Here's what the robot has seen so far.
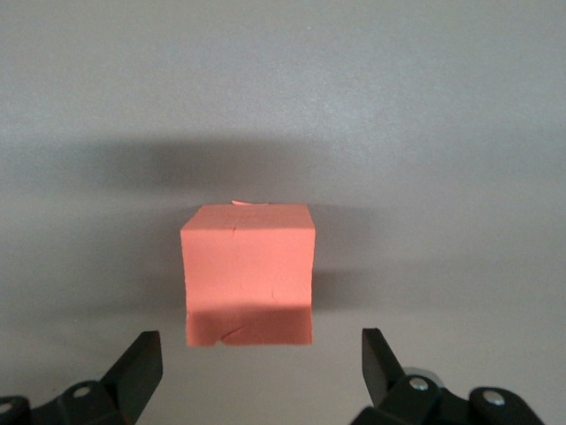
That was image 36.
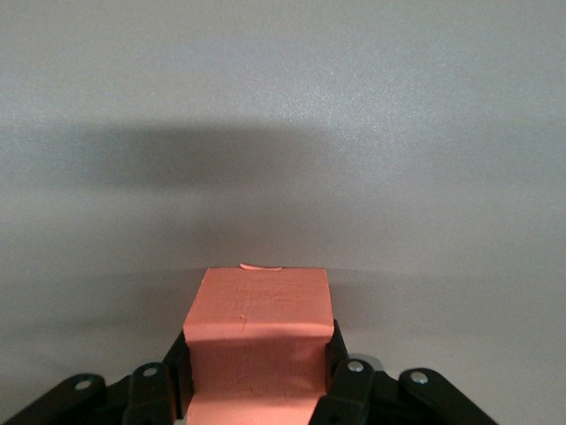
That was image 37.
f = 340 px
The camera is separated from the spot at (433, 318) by 189 millimetres.
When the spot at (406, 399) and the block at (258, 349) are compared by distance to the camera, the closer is the spot at (406, 399).
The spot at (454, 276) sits 183 millimetres from the camera.
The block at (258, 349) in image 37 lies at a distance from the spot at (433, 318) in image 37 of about 107 millimetres.
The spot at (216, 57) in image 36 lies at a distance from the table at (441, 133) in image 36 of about 138 millimetres.
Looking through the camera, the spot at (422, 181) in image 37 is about 172 millimetres away.
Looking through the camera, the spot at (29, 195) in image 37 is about 171 millimetres away.
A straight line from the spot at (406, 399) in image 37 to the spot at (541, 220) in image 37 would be 133 millimetres long.
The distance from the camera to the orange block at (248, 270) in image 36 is 161 millimetres.
